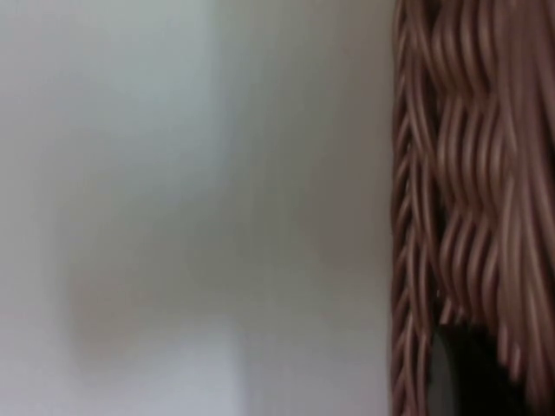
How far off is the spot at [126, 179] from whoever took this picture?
4.6 in.
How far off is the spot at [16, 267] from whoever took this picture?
4.3 in.
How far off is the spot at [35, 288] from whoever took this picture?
4.4 in.
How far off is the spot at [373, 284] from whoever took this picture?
6.1 in.
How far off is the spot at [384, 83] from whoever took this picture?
5.8 in.
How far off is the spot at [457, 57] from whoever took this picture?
4.6 in.
